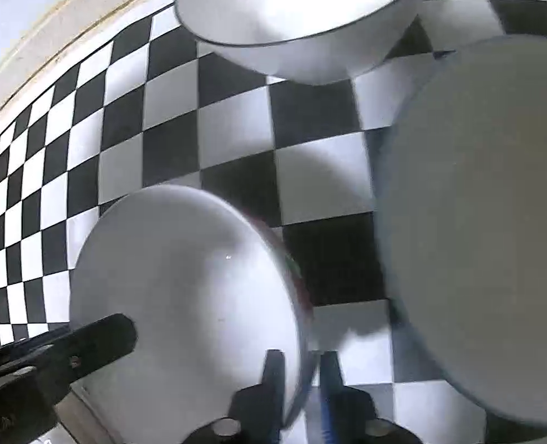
Does the surface at (84, 299) sit beyond the 7.5 cm mark from the camera? Reply YES or NO.
YES
camera to the surface at (213, 292) distance pls
[cm]
Maybe 16 cm.
Based on this photo, what's the distance between the surface at (213, 292) and the surface at (51, 98), in cm?
27 cm
Tell me which of the surface at (273, 86) and the surface at (387, 113) is more distant from the lens.
My answer is the surface at (273, 86).
Quick sanity check: the surface at (332, 336) more than 6.8 cm out from the camera? Reply YES or NO.
YES
Range to the surface at (51, 98), in cm?
Maybe 27 cm.
What's the camera's distance to the surface at (383, 347), in cm?
I'd say 14 cm.
